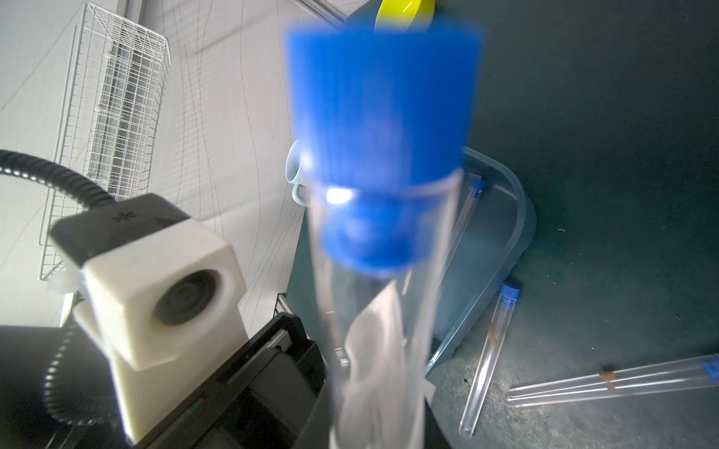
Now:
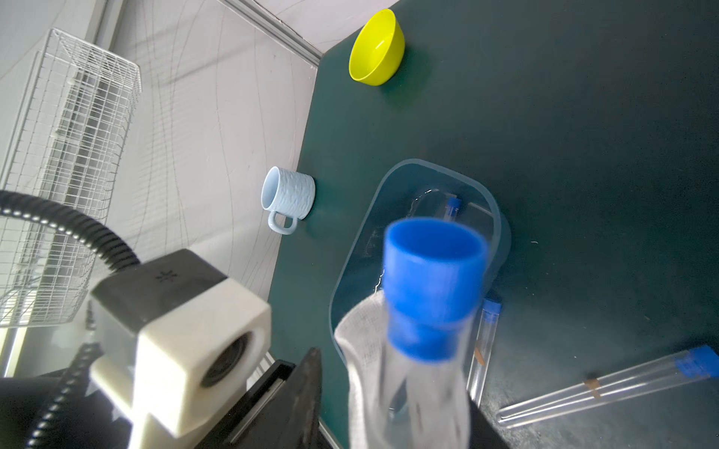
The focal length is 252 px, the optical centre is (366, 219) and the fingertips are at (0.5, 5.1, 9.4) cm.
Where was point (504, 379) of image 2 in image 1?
[516, 362]
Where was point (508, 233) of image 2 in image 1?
[533, 219]
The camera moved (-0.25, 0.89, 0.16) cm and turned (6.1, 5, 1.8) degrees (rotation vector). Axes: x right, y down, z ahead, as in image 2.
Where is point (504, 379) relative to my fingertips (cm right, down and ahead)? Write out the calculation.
Match in image 1: (516, 362)
Lens distortion: small
With the camera's turn undone = (516, 362) rotated by (-6.1, -5, -1.8) degrees = (501, 387)
Disparity in y = 387 - 379 = 8 px, too small to triangulate
Depth by eye: about 24.0 cm
Right of the camera: about 13.1 cm
Down from the camera: about 14.3 cm
From the fingertips = (right, down, depth) - fingertips = (13.1, 14.3, 24.0) - (0.5, 5.1, 9.4) = (12.6, 9.2, 14.6) cm
Would the fingertips close on that exact spot? no
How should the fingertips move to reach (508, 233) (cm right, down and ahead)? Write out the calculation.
Match in image 1: (533, 219)
Lens distortion: small
With the camera's turn undone = (533, 219) rotated by (-6.1, -5, -1.8) degrees = (504, 241)
Disparity in y = 241 - 233 = 8 px, too small to triangulate
Depth by eye: about 24.1 cm
Right of the camera: about 13.5 cm
Down from the camera: about 1.2 cm
From the fingertips = (right, down, depth) - fingertips = (13.5, 1.2, 24.1) - (0.5, 5.1, 9.4) = (13.0, -3.9, 14.7) cm
Would the fingertips close on that exact spot? no
